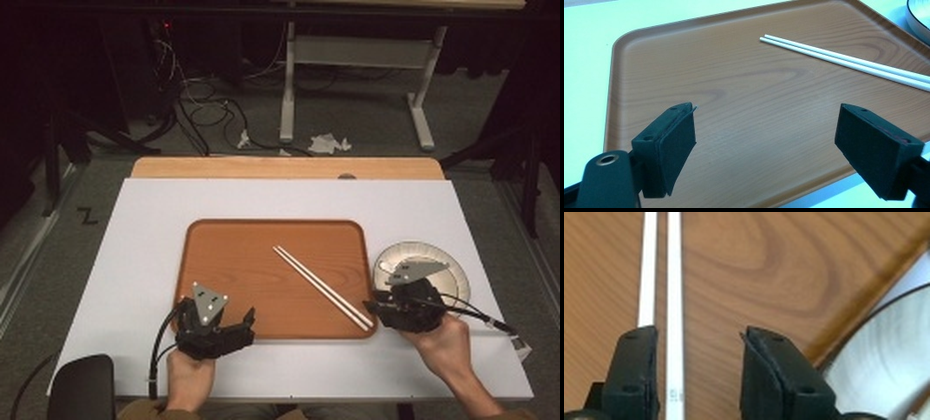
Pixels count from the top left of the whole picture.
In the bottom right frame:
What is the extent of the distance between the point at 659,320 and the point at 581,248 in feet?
0.174

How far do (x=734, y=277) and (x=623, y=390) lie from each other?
12.4cm

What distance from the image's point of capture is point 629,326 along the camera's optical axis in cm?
17.3

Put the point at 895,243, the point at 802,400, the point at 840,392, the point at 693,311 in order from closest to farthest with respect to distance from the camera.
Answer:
1. the point at 802,400
2. the point at 840,392
3. the point at 693,311
4. the point at 895,243

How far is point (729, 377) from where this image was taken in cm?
17.0

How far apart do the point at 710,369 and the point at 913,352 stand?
0.080 metres

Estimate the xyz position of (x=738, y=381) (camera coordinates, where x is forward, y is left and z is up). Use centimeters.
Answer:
(17.0, 0.4, -2.7)

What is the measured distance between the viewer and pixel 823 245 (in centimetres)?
20.8

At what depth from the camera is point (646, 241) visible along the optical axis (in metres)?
0.193

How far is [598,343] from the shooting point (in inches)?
6.57

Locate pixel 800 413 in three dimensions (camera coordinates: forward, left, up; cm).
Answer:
(7.7, -0.9, -1.8)

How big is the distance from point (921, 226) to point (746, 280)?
0.092 meters

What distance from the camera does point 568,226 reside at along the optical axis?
0.191m

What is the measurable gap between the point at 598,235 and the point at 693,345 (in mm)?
72

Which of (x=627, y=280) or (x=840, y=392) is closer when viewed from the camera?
(x=840, y=392)

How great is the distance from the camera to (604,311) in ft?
0.572

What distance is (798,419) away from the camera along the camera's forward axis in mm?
77

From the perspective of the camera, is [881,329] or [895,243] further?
[895,243]

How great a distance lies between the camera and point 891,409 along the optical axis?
0.171 metres

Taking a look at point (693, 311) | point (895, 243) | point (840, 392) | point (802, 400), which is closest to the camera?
point (802, 400)

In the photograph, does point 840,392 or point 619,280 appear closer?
point 840,392

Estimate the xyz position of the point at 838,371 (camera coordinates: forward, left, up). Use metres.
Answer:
(0.152, -0.031, -0.020)
